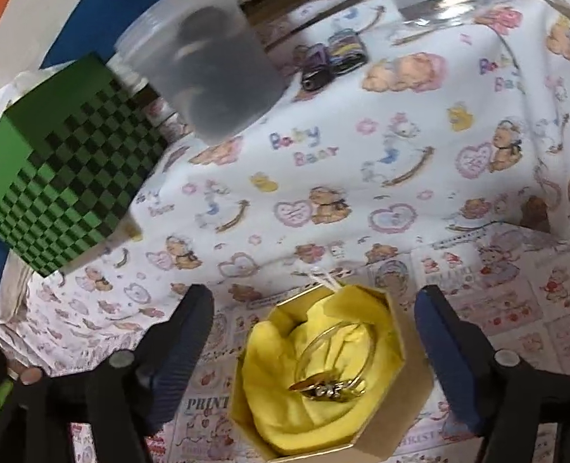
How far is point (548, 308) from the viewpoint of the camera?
0.530 feet

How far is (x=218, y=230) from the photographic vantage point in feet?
0.87

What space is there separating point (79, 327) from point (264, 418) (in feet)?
1.27

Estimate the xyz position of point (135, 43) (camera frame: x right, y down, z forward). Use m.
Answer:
(-0.099, -0.117, 0.180)

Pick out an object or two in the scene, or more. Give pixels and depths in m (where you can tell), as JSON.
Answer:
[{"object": "thin gold bangle", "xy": [346, 343]}, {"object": "printed tablecloth", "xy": [430, 181], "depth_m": 0.204}, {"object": "gold octagonal box", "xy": [335, 376], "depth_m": 0.202}]

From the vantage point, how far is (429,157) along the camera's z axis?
192 mm

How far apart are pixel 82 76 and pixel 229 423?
32.0 centimetres

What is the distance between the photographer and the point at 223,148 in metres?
0.22

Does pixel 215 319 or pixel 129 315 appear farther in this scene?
pixel 129 315

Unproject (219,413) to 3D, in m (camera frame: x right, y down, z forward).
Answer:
(-0.055, 0.148, 0.247)

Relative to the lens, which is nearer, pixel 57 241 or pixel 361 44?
pixel 361 44

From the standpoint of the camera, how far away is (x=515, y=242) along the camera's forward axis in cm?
20.5

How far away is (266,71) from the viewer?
0.719ft

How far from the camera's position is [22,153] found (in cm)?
19.9

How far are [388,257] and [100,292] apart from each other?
12.31 inches

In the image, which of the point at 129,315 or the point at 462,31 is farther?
the point at 129,315

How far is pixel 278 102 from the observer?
22.4 centimetres

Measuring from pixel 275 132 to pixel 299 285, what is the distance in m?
0.15
